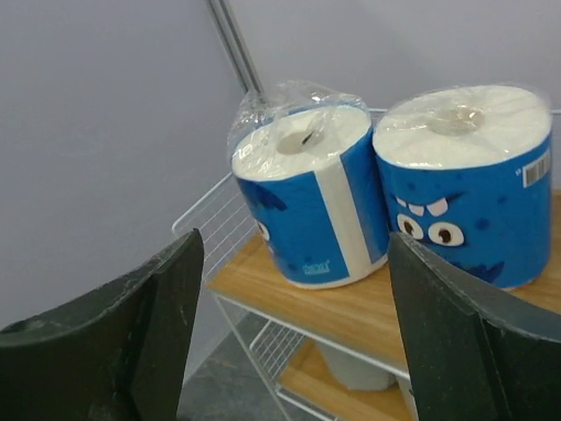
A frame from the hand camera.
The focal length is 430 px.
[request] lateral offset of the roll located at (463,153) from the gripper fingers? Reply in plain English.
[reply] Estimate: 9.4 cm to the right.
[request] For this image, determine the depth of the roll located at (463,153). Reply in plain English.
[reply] Roughly 24.1 cm.
